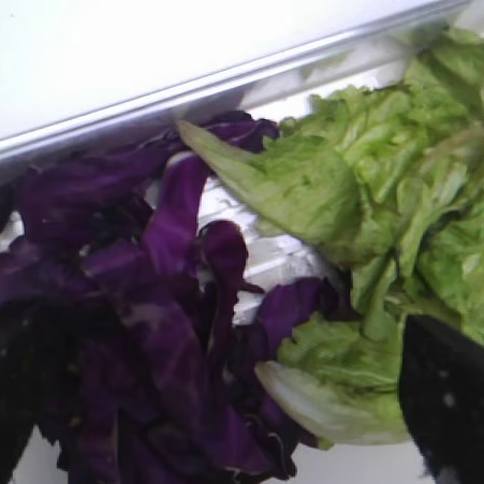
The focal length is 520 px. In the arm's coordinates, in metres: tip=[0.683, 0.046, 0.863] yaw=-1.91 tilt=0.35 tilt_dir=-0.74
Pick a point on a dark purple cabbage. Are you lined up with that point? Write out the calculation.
Dark purple cabbage: pixel (142, 353)
Where the gripper would land: (198, 314)
Offset right in the picture ≈ -0.018 m
Offset up in the picture ≈ -0.009 m
Picture right, in the arm's axes = (cos(yaw), sin(yaw)) = (cos(-1.91), sin(-1.91)) = (-0.333, -0.943)
Picture up, in the arm's axes = (-sin(yaw), cos(yaw)) = (0.943, -0.333)
Move = offset right × picture right + offset up × picture up = -0.018 × (-0.333, -0.943) + (-0.009) × (0.943, -0.333) = (-0.002, 0.020) m
New position = tip + move = (0.683, 0.046) + (-0.002, 0.020) = (0.681, 0.066) m
Distance to move = √((-0.002)² + 0.020²) = 0.02010 m
Lined up (within 0.02 m)? 0.02010 ≥ 0.02, so no
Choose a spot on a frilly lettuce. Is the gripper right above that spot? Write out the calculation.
Frilly lettuce: pixel (411, 224)
Where the gripper would land: (198, 314)
Offset right in the picture ≈ 0.066 m
Offset up in the picture ≈ 0.027 m
Picture right, in the arm's axes = (cos(yaw), sin(yaw)) = (cos(-1.91), sin(-1.91)) = (-0.333, -0.943)
Picture up, in the arm's axes = (-sin(yaw), cos(yaw)) = (0.943, -0.333)
Move = offset right × picture right + offset up × picture up = 0.066 × (-0.333, -0.943) + 0.027 × (0.943, -0.333) = (0.003, -0.071) m
New position = tip + move = (0.683, 0.046) + (0.003, -0.071) = (0.686, -0.025) m
Distance to move = √(0.003² + (-0.071)²) = 0.071 m
Lined up (within 0.02 m)? 0.071 ≥ 0.02, so no
